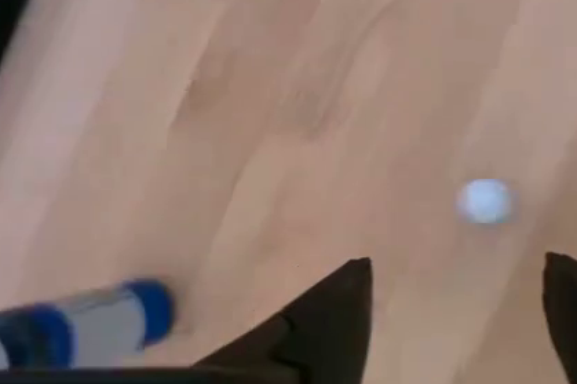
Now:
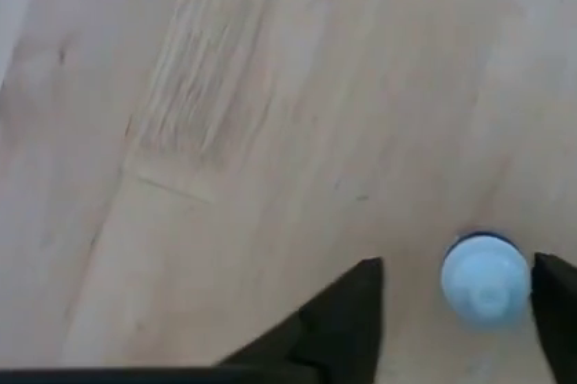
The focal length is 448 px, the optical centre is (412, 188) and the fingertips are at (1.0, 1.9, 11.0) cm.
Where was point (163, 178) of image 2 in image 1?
[288, 142]
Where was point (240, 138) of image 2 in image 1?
[337, 120]
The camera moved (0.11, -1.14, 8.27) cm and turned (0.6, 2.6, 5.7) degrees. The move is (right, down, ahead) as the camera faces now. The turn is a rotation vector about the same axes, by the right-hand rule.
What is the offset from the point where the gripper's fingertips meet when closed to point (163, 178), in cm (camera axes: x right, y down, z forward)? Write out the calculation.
Same point in image 1: (288, 142)
Lens distortion: small
With the camera's turn undone = (288, 142) rotated by (-0.6, -2.6, -5.7) degrees = (262, 160)
Shift in x = 262 - 163 = 99 px
Pixels from centre = 262 - 412 = -150 px
Depth = (focal length * move right - pixels from centre * move ahead) / shift = (448 * 0.11 - (-150) * 8.27) / 99 = (49.28 - (-1240.5)) / 99 = 1289.78 / 99 = 13.0 cm
Right of the camera = (x - centre x) * depth / focal length = (163 - 412) * 13.0 / 448 = -7.2 cm
Down from the camera = (y - centre y) * depth / focal length = (178 - 188) * 13.0 / 448 = -0.3 cm
Offset = (right, down, depth) - fingertips = (-7.2, -0.3, 13.0) - (1.0, 1.9, 11.0) = (-8.2, -2.2, 2.0) cm
Between the fingers? no
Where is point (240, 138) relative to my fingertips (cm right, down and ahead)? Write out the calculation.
Same point in image 1: (337, 120)
Lens distortion: small
With the camera's turn undone = (337, 120) rotated by (-0.6, -2.6, -5.7) degrees = (310, 133)
Shift in x = 310 - 240 = 70 px
Pixels from centre = 310 - 412 = -102 px
Depth = (focal length * move right - pixels from centre * move ahead) / shift = (448 * 0.11 - (-102) * 8.27) / 70 = (49.28 - (-843.54)) / 70 = 892.82 / 70 = 12.8 cm
Right of the camera = (x - centre x) * depth / focal length = (240 - 412) * 12.8 / 448 = -4.9 cm
Down from the camera = (y - centre y) * depth / focal length = (138 - 188) * 12.8 / 448 = -1.4 cm
Offset = (right, down, depth) - fingertips = (-4.9, -1.4, 12.8) - (1.0, 1.9, 11.0) = (-5.9, -3.3, 1.8) cm
Between the fingers? no
